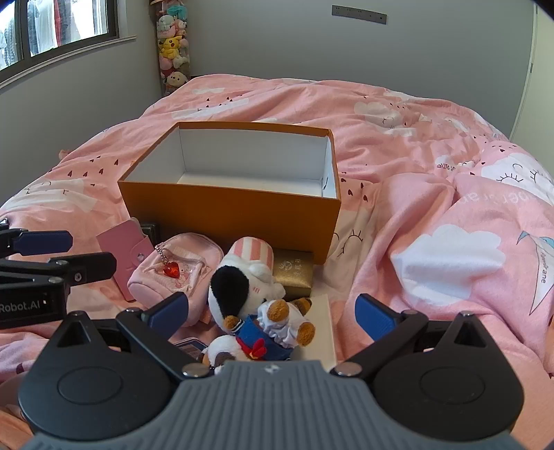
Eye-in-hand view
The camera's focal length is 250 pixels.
Pixel (418, 123) is at a depth of 0.746 m.
Straight-line distance, pixel (91, 118) to pixel (91, 199): 1.349 m.
The depth gap between pixel (441, 191) and the farther pixel (91, 199) is 0.073 m.
Weighing pixel (91, 118) against pixel (443, 228) for camera distance, the nearer is pixel (443, 228).
Pixel (204, 70) sits 1.856 m from the camera.
In camera coordinates, pixel (377, 36) has a depth of 1.412 m.
